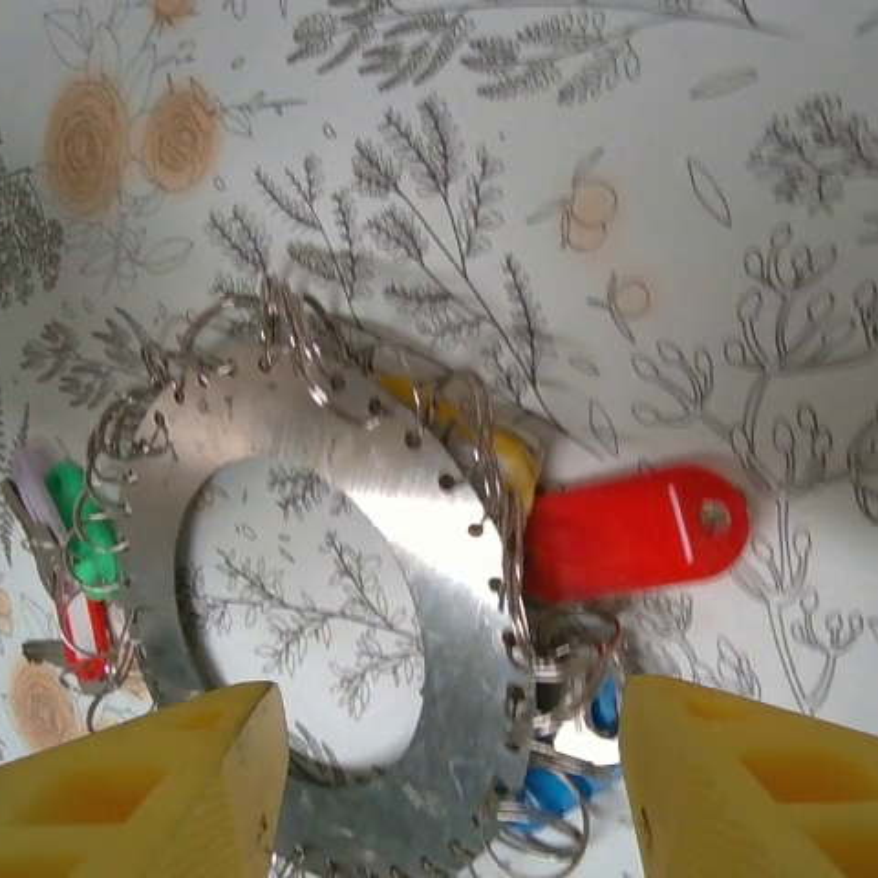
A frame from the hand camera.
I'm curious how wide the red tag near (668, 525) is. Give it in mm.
around 21 mm
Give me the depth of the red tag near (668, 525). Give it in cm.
around 13.2 cm
